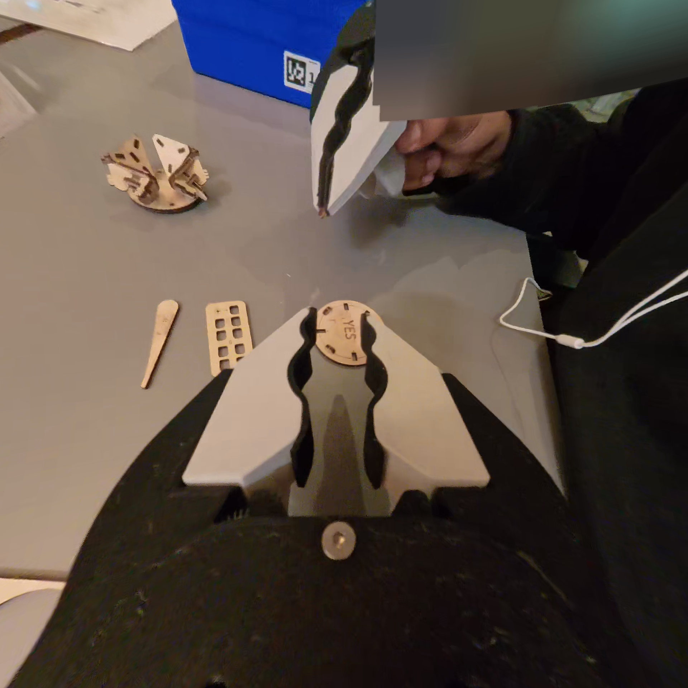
Query: Determine the distance from pixel <550, 341> to pixel <261, 107>. In centimeters, please. Leave out the unit.
Result: 39.2
Query: Tell me if pixel <550, 341> is beyond 20 centimeters from the camera.
Result: yes
Query: Work out how far pixel <166, 101> is from the camera's viewpoint. In centimeters, please. Leave out the unit.
Result: 30.4
Query: So which is further, pixel <667, 405> or pixel <441, 147>?
Result: pixel <441, 147>
Query: distance from camera to pixel <680, 586>? In centimeters, please. Leave out the unit.
Result: 13.2
Query: Depth of pixel <261, 107> from the viewer? In centimeters, please. Leave out the unit.
Result: 33.4
